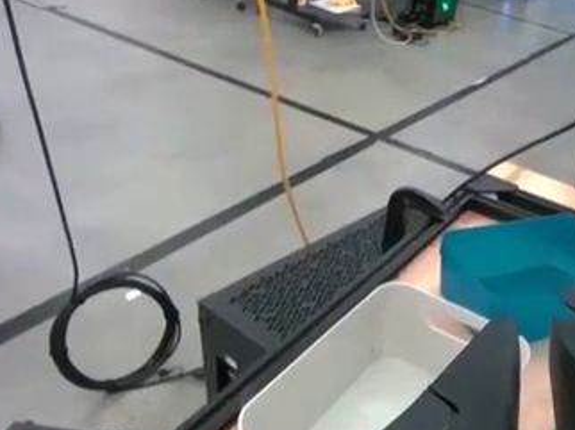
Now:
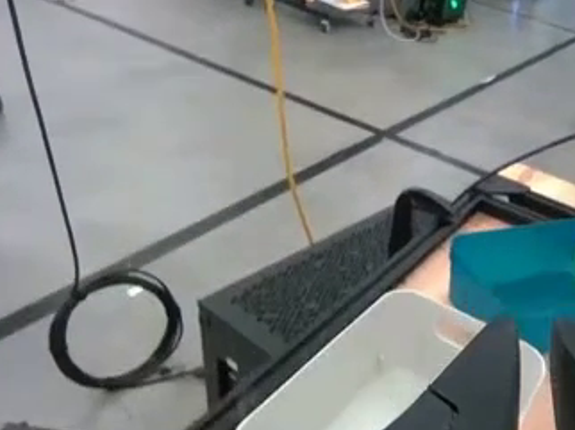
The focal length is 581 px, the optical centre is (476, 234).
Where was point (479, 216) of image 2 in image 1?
[469, 214]
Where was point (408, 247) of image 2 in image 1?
[400, 244]
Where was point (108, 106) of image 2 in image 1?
[102, 112]
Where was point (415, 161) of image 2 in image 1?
[407, 162]
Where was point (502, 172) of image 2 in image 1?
[491, 171]
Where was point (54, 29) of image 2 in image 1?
[47, 36]
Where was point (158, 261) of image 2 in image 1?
[155, 264]
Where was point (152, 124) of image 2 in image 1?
[147, 129]
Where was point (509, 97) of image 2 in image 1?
[501, 98]
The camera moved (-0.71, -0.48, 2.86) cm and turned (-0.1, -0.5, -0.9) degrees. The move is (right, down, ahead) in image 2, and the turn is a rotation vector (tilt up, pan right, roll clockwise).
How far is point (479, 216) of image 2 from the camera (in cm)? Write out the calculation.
In image 1: (469, 214)
Lens distortion: small
Corrected for the turn = (469, 214) rotated by (0.1, 0.5, 0.9) degrees = (474, 213)
Parallax in x = 474 - 479 = -5 px, too small to triangulate
Depth by eye ≈ 74.3 cm
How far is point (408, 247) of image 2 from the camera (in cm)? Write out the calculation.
In image 1: (400, 244)
Lens distortion: small
Corrected for the turn = (400, 244) rotated by (0.1, 0.5, 0.9) degrees = (405, 242)
Parallax in y = 242 - 247 = -5 px, too small to triangulate
Depth by eye ≈ 62.3 cm
